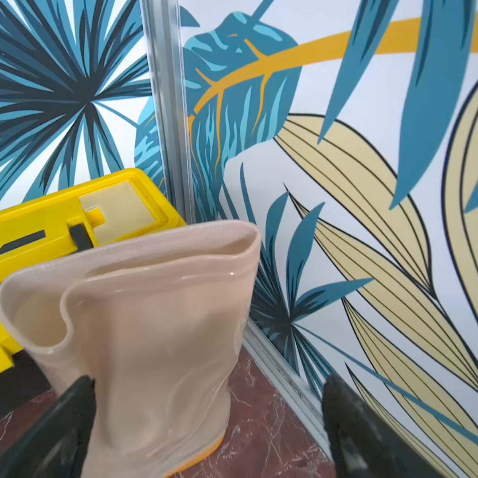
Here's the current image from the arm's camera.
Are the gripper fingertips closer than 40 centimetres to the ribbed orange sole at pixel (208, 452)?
Yes
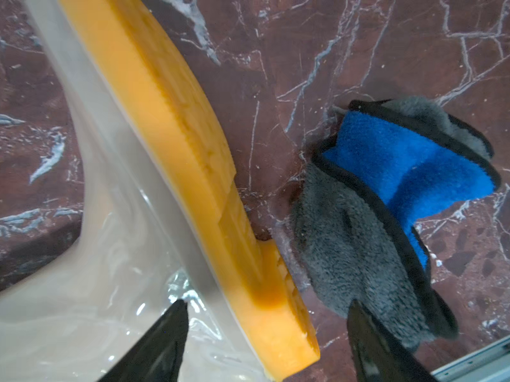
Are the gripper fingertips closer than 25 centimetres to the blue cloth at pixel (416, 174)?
Yes
